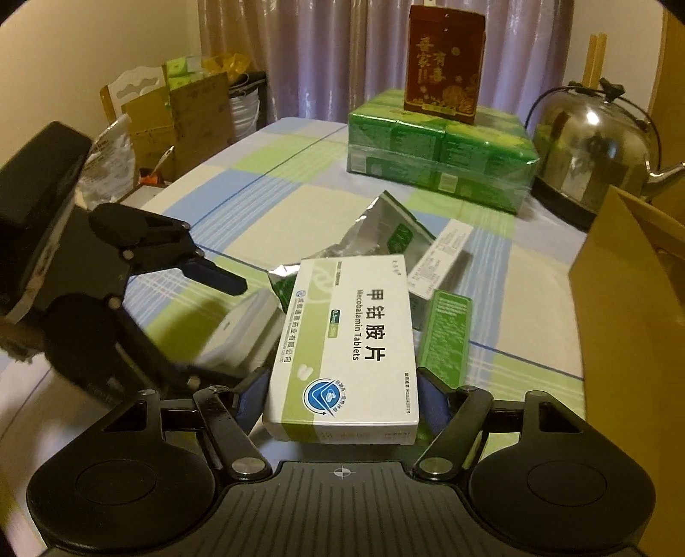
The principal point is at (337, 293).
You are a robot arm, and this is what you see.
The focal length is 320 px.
Compute the position of the steel kettle relative to the camera in millimeters. Axis convention: x right, y down, z forward. Answer: [373, -232, 328]
